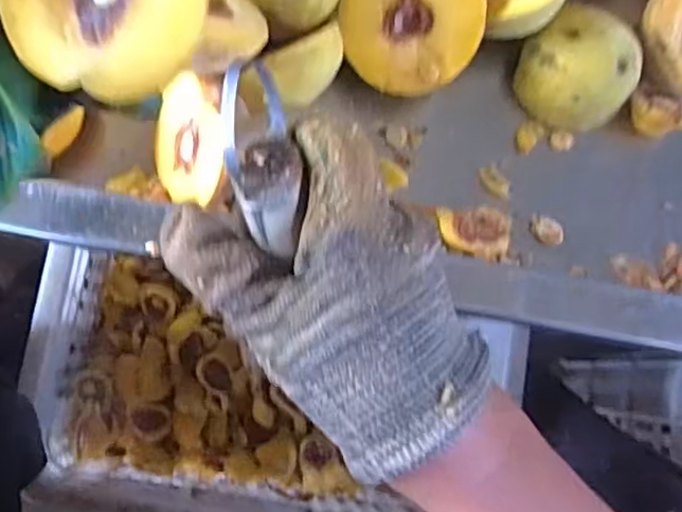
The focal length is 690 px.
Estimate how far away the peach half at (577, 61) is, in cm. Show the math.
Edges: (514, 68), (642, 68)
True span ≈ 7.1 cm
Span in the image = 642 - 514 = 128 px
Distance from the camera = focal length * true span / span in the image = 690 * 7.1 / 128 = 38.3 cm
